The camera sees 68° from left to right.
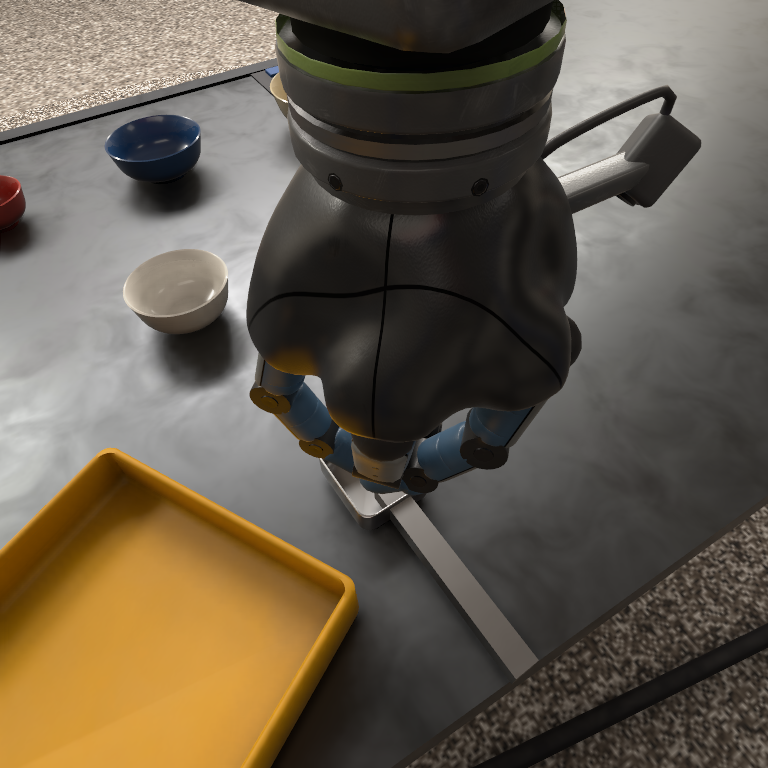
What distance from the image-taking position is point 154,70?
3031mm

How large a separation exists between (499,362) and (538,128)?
0.168 ft

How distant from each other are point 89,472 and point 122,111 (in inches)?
26.54

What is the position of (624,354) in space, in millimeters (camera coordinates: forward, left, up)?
(510, -216, 26)

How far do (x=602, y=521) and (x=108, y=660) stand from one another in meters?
0.343

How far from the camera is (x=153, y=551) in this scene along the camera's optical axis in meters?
0.403

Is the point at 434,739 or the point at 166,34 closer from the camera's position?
the point at 434,739

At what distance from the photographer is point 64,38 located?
337.8 centimetres

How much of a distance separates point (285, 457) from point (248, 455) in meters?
0.030

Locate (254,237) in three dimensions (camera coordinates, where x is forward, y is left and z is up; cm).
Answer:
(64.3, 14.6, 16.6)

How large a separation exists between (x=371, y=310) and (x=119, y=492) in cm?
37.4

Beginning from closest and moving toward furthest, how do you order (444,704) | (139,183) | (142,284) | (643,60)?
(444,704) → (142,284) → (139,183) → (643,60)

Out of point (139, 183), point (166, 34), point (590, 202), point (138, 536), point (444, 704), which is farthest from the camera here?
point (166, 34)

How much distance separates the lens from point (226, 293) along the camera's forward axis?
53.4cm

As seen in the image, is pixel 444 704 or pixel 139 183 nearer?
pixel 444 704

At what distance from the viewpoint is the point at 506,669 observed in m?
0.341

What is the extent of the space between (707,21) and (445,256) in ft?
3.889

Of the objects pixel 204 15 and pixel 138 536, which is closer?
pixel 138 536

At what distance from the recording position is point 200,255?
55.8cm

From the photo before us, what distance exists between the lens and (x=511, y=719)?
1070mm

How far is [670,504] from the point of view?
1.367ft

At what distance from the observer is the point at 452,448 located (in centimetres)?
21.2

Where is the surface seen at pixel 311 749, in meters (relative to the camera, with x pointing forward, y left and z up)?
(0.329, 0.042, -0.211)
